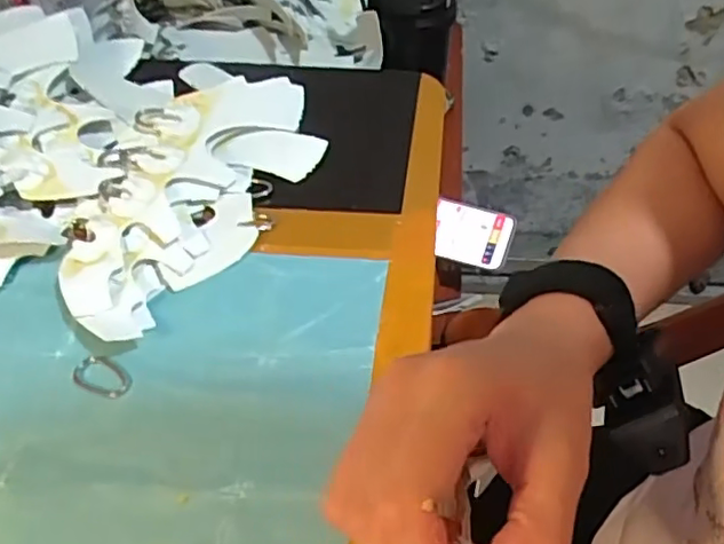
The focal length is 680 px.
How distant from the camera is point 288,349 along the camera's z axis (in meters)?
0.394

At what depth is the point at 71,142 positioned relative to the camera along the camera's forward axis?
49.1 cm

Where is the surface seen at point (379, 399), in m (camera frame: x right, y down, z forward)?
(0.006, 0.043, 0.223)

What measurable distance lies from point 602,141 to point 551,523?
3.480 feet

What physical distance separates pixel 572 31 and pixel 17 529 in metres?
0.956

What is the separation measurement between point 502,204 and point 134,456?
3.547 feet

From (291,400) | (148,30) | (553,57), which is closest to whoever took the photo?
(291,400)

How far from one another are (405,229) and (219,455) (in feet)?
0.631

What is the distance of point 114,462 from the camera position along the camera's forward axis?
0.352 meters

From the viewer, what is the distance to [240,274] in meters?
0.434

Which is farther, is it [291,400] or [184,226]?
[184,226]

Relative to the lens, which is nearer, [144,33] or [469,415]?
[469,415]

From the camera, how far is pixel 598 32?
981 mm

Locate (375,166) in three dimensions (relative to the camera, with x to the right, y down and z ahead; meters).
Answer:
(0.017, -0.099, 0.679)

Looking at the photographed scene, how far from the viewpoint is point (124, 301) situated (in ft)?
1.359

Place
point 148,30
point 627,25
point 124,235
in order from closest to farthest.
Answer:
point 124,235 < point 148,30 < point 627,25

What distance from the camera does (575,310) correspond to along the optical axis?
0.269 m

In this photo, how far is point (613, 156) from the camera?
116.7 centimetres

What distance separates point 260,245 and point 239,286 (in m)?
0.036

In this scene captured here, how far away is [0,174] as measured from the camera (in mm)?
462

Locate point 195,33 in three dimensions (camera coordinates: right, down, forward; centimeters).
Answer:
(-16.0, -23.2, 73.2)

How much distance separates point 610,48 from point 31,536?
951 mm
